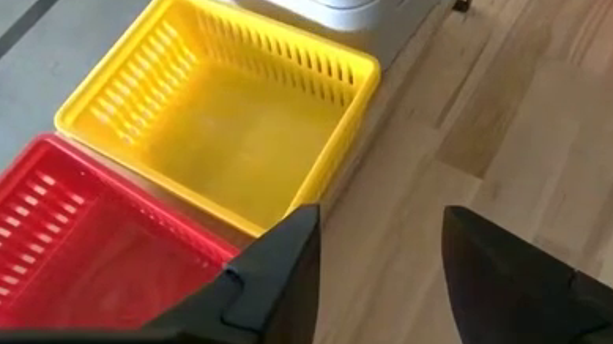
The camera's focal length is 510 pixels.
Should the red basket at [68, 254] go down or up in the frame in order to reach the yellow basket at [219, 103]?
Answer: up
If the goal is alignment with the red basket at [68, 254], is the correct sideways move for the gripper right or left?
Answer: left
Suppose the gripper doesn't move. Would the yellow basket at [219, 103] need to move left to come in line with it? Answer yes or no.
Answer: no
